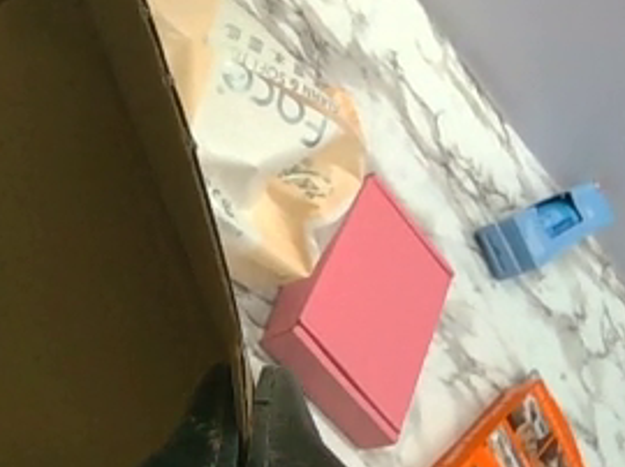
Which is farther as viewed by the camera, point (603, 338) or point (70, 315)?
point (603, 338)

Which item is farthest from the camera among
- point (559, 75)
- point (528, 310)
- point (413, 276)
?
point (559, 75)

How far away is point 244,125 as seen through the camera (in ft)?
1.205

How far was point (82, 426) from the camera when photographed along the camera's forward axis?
17.3 cm

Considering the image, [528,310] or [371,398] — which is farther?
[528,310]

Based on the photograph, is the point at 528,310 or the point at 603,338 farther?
the point at 603,338

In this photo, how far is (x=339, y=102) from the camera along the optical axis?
441 mm

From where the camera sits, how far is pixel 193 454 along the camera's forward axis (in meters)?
0.103

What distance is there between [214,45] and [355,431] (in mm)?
196

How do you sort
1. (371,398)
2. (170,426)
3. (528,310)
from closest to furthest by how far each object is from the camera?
(170,426)
(371,398)
(528,310)

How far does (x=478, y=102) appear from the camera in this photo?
27.32 inches

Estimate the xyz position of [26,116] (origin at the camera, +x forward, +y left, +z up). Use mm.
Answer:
(176, 55, 23)

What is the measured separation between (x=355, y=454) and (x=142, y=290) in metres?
0.307

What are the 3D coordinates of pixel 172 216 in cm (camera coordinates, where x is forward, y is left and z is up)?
(15.7, 2.4, 0.3)

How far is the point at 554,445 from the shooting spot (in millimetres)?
542

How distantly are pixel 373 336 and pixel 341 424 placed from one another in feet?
0.152

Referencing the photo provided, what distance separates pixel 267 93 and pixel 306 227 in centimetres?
6.1

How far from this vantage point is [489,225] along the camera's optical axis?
0.606 metres

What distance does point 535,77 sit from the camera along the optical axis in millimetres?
698

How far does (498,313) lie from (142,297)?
465 millimetres

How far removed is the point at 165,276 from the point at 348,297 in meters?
0.292

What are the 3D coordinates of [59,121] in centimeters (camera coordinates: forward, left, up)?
(17.2, 4.8, 2.1)

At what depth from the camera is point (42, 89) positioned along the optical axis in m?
0.173
